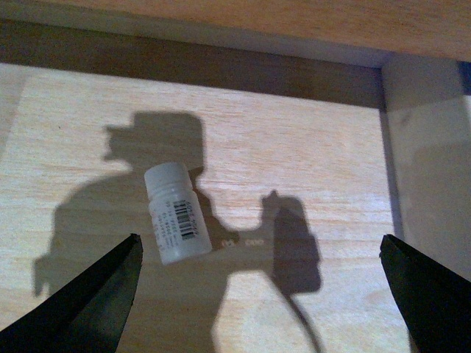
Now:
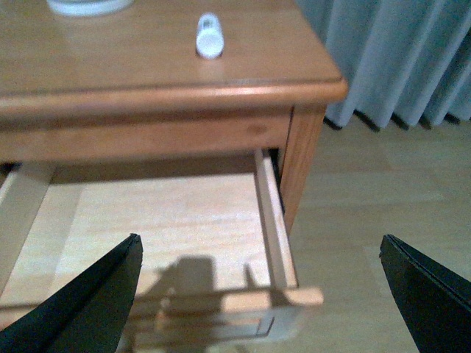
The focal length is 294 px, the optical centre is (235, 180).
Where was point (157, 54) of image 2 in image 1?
out of view
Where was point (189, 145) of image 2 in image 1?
[371, 26]
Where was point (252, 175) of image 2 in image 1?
[376, 114]
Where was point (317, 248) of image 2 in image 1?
hidden
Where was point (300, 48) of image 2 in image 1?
out of view
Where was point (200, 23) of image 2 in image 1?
out of view
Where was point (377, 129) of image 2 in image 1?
out of view
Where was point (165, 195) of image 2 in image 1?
[211, 126]
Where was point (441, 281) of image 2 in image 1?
on the gripper
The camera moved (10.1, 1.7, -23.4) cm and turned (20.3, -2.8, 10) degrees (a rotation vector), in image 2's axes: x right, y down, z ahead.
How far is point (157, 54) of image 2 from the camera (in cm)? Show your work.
Match in image 1: out of view, so can't triangulate
Depth by eye ≈ 33.1 cm
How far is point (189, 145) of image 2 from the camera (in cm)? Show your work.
Match in image 1: (371, 26)
Lens distortion: small
With the camera's turn undone = (371, 26) rotated by (-20.3, 2.8, -10) degrees = (354, 120)
Disparity in x = 354 - 189 = 165 px
Pixels from centre = 354 - 235 = 119 px
Depth = (focal length * move right - pixels from centre * move ahead) / disparity = (294 * 10.1 - 119 * (-23.4)) / 165 = (2969.4 - (-2784.6)) / 165 = 5754 / 165 = 34.9 cm
